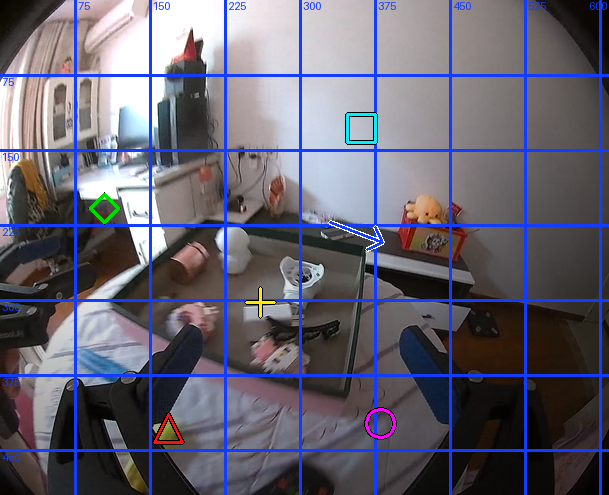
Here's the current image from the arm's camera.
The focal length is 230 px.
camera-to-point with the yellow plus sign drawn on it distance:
0.308 m
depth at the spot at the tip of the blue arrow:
1.124 m
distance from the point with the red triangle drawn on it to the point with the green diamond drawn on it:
2.462 m
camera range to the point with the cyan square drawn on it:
1.012 m
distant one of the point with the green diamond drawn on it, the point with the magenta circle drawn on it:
the point with the green diamond drawn on it
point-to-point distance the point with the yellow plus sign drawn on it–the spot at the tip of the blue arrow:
0.952 m
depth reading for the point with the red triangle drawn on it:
0.147 m
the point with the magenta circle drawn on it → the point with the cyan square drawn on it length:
1.192 m
